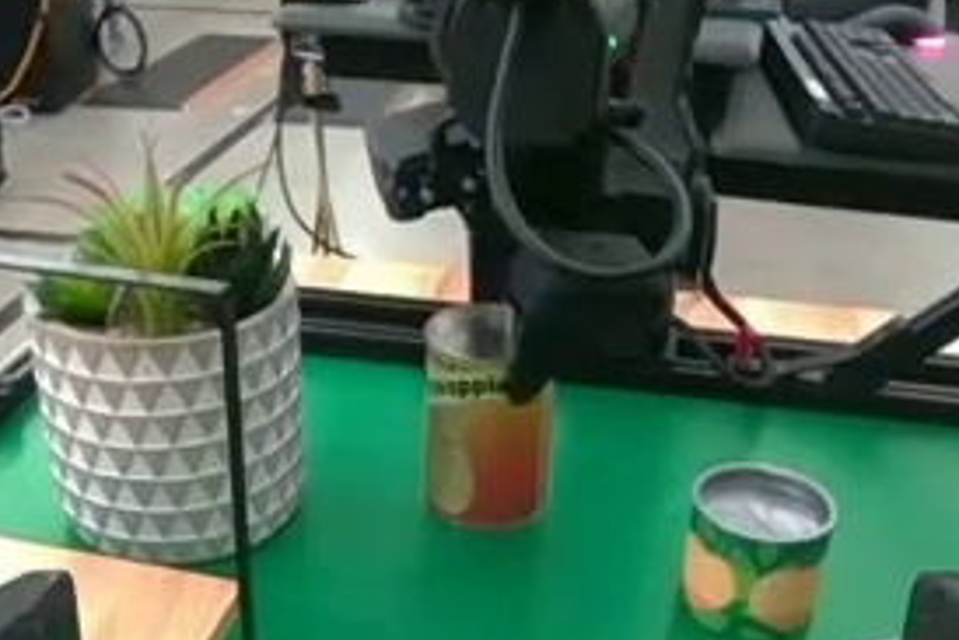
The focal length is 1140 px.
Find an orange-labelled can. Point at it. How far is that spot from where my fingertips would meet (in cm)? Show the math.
Where the fingertips would meet: at (500, 621), depth: about 11.0 cm
Orange-labelled can: at (484, 456), depth: about 58.8 cm
Ahead = object depth - fingertip depth = 58.8 - 11.0 = 47.8 cm
Right of the fingertips: about 3.6 cm
Down from the fingertips: about -0.2 cm
Straight-line distance = sqrt(ahead^2 + right^2 + down^2) = sqrt(47.8^2 + 3.6^2 + (-0.2)^2) = 47.9 cm
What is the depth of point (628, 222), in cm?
49.0
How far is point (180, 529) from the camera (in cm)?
55.3
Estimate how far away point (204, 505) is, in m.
0.55
